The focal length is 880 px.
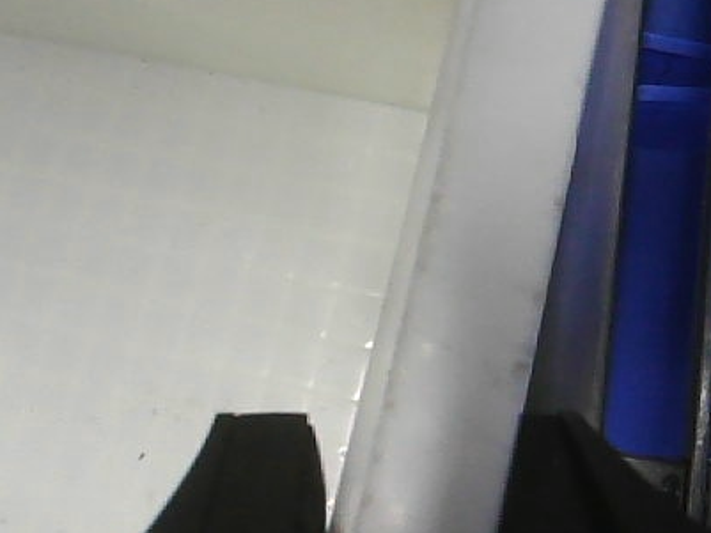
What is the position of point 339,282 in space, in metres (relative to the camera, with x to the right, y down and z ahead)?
(-0.006, 0.006, 0.326)

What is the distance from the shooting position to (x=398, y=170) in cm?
33.0

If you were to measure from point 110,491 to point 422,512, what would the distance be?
257 mm

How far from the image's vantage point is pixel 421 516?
9.6 cm

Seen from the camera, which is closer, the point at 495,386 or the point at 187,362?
the point at 495,386

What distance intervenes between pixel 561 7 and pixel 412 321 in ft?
0.145

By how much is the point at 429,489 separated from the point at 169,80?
0.280 metres

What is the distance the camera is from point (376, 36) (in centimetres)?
27.4

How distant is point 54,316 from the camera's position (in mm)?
341

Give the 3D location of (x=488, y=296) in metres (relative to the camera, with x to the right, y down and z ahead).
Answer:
(0.015, 0.004, 0.101)

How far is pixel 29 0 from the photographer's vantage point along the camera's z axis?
317 mm

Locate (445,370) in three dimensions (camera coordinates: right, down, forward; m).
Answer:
(0.010, 0.012, 0.099)

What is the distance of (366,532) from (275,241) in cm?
24.2

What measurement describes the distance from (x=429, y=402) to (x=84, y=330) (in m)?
0.264

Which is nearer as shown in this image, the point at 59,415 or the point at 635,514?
the point at 635,514

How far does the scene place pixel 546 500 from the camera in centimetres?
9.9

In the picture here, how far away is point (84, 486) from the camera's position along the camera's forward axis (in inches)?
12.99

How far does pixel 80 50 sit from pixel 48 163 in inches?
1.88

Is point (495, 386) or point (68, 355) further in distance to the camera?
point (68, 355)

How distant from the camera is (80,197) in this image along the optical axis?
1.136 feet

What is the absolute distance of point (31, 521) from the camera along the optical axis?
0.331 metres
